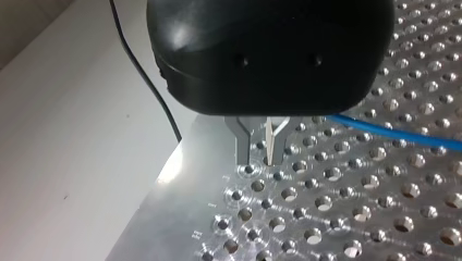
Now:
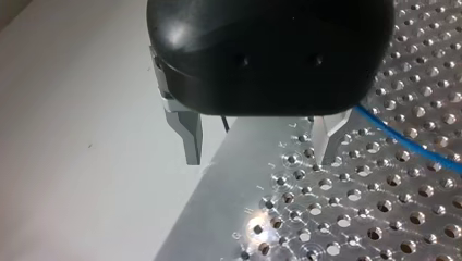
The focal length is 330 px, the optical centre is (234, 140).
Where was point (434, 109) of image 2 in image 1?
[408, 99]
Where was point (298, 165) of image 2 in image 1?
[257, 175]
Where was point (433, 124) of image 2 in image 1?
[409, 116]
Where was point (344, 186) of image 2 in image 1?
[312, 194]
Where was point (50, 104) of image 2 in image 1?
[26, 158]
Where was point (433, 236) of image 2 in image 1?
[426, 246]
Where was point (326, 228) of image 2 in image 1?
[292, 249]
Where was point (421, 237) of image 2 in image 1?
[411, 249]
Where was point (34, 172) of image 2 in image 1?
[4, 230]
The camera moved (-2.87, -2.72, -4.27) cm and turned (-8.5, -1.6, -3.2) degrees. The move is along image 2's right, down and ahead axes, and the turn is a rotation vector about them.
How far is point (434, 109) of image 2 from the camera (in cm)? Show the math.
Same point in image 1: (408, 99)
Lens distortion: small
Without the rotation = (408, 99) rotated by (8.5, 1.6, 3.2) degrees = (429, 58)
Disparity in y = 58 − 109 = -51 px
Pixels from centre = 58 − 140 = -82 px
Depth = (focal length × move down − pixels from centre × move ahead) / disparity = (330 × (-2.72) − (-82) × (-4.27)) / (-51) = (-897.6 − 350.14) / (-51) = -1247.74 / (-51) = 24.5 cm
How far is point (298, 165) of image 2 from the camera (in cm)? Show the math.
Same point in image 1: (257, 175)
Lens distortion: small
Without the rotation = (257, 175) rotated by (8.5, 1.6, 3.2) degrees = (266, 127)
Disparity in y = 127 − 165 = -38 px
Pixels from centre = 127 − 140 = -13 px
Depth = (focal length × move down − pixels from centre × move ahead) / disparity = (330 × (-2.72) − (-13) × (-4.27)) / (-38) = (-897.6 − 55.51) / (-38) = -953.11 / (-38) = 25.1 cm
